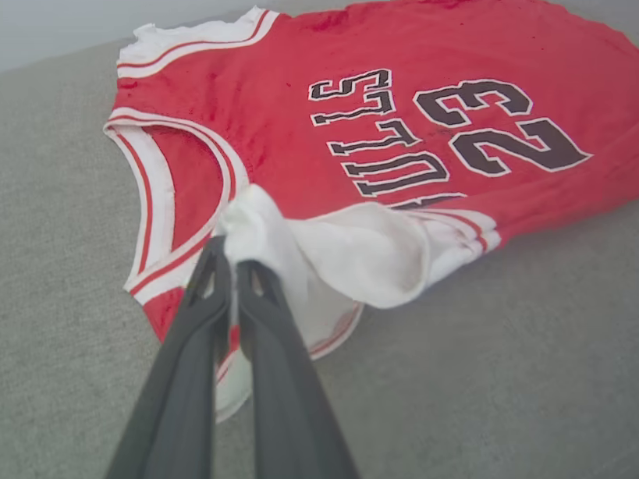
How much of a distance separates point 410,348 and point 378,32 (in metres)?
0.290

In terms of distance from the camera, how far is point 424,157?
0.266m

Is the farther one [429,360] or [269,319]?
[429,360]

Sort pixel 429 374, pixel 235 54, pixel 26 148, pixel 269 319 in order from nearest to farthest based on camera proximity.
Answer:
1. pixel 269 319
2. pixel 429 374
3. pixel 26 148
4. pixel 235 54

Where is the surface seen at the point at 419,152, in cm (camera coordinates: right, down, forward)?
(6.6, -5.9, 26.8)

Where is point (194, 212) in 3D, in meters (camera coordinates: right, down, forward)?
(-0.077, -0.017, 0.228)

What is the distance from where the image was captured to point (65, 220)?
8.65 inches

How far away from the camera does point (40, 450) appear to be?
15.6cm

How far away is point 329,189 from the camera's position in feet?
0.798

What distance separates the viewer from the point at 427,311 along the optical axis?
216 mm

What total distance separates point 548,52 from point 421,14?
11.6 centimetres

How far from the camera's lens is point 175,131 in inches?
10.55

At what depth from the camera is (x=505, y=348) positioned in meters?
0.213

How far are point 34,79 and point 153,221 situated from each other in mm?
248

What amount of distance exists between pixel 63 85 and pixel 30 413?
0.957 feet

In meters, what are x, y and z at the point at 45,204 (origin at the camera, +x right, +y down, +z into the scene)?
(-0.181, -0.023, 0.226)

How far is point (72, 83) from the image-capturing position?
1.033 feet

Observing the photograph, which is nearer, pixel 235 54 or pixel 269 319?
pixel 269 319

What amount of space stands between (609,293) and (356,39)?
0.271 meters

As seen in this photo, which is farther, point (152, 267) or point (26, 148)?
point (26, 148)

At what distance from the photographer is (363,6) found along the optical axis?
0.372m

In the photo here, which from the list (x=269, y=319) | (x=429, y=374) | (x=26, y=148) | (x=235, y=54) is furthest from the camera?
(x=235, y=54)

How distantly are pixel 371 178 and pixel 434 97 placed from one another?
0.100 meters
